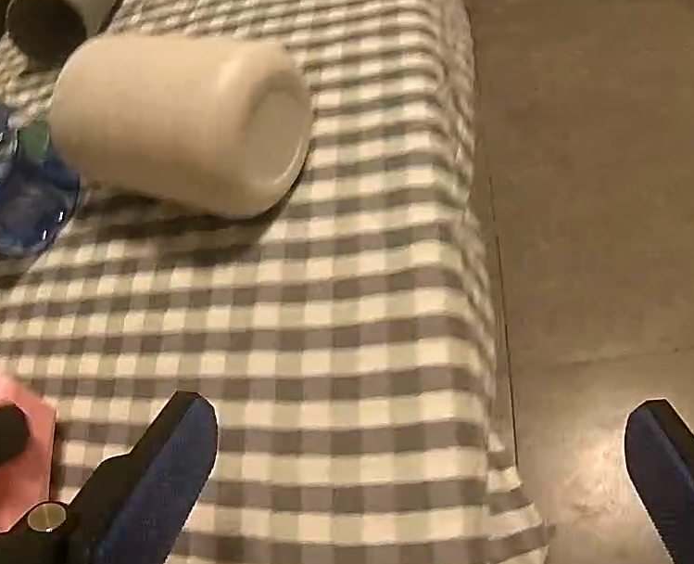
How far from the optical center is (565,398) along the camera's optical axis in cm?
65.5

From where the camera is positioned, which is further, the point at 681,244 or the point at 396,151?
the point at 681,244

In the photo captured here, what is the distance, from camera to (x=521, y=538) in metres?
0.18

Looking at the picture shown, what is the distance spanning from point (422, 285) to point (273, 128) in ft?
0.26

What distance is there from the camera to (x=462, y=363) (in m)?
0.18

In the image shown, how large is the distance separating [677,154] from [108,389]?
0.87 meters

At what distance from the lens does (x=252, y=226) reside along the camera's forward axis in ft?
0.75

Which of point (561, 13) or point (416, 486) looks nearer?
point (416, 486)

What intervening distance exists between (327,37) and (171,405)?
23.7 cm

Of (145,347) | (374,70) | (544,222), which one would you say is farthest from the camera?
(544,222)

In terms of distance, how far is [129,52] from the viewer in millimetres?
205

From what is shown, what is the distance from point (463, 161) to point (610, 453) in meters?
0.51

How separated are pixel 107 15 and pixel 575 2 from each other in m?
1.01

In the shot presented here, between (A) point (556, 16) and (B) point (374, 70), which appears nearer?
(B) point (374, 70)

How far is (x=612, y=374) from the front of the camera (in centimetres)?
65.2

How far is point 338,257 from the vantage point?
0.692 ft

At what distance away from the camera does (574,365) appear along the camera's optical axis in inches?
26.50

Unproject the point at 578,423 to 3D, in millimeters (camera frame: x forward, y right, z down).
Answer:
(635, 274, 175)

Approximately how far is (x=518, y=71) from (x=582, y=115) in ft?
0.52

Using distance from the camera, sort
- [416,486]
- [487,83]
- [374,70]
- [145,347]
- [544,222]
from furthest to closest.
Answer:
[487,83]
[544,222]
[374,70]
[145,347]
[416,486]

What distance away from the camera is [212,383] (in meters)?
0.20

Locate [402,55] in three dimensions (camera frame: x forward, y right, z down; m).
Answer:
(0.261, 0.025, -0.110)

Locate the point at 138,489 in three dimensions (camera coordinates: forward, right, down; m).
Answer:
(0.083, -0.034, 0.033)
